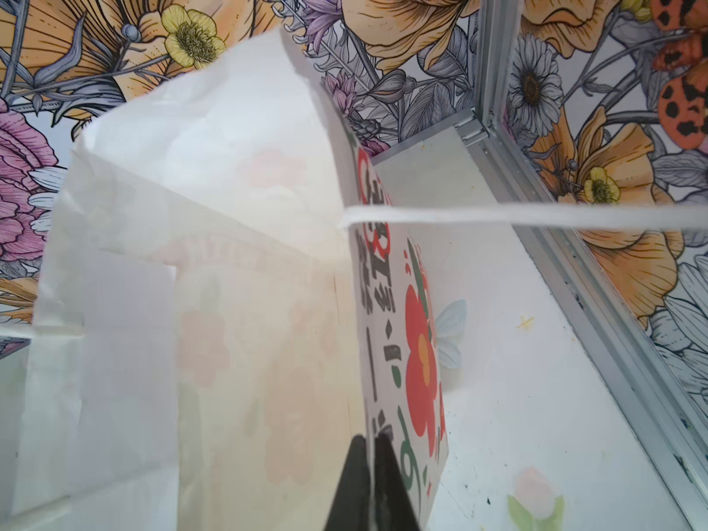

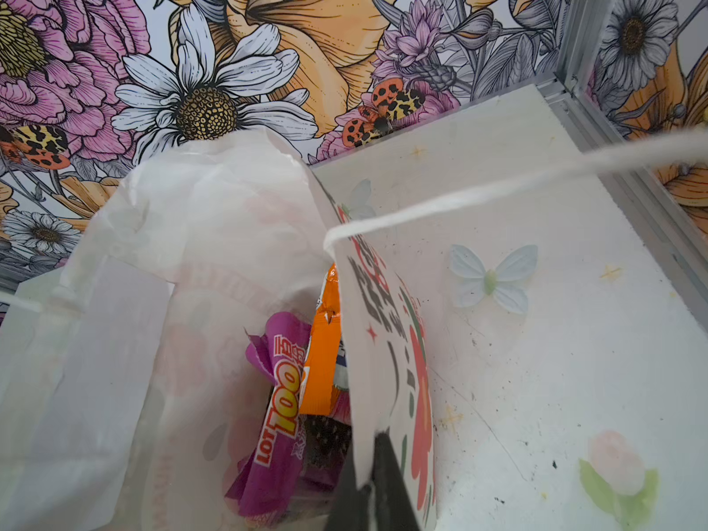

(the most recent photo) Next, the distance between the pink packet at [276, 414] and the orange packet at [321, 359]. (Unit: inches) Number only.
1.8
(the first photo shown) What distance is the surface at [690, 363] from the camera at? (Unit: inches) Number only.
12.1
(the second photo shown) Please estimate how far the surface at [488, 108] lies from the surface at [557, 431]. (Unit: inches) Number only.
17.2
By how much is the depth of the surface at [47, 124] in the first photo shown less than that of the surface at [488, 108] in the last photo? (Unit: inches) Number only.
4.5
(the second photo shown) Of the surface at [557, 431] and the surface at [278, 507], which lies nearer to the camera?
surface at [278, 507]
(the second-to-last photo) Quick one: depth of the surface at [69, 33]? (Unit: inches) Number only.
12.1
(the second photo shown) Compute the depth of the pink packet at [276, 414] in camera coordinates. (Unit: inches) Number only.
8.1
